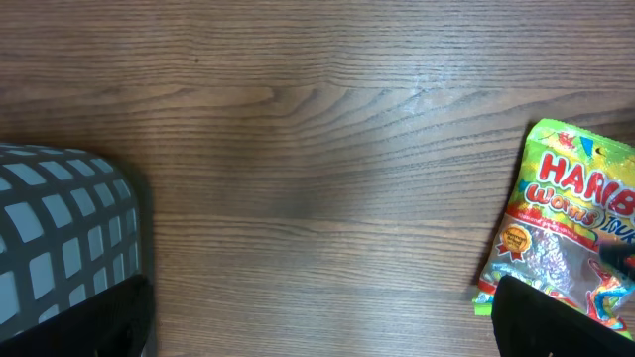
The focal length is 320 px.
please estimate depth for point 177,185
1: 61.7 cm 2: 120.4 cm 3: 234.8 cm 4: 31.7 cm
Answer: 4
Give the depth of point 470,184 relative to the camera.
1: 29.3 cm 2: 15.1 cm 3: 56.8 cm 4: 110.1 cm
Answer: 1
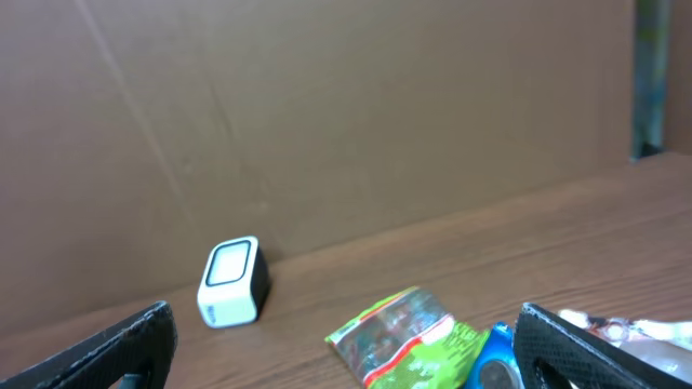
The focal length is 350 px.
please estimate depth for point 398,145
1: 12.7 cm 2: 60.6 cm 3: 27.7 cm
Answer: 2
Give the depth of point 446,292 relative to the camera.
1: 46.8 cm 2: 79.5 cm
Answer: 1
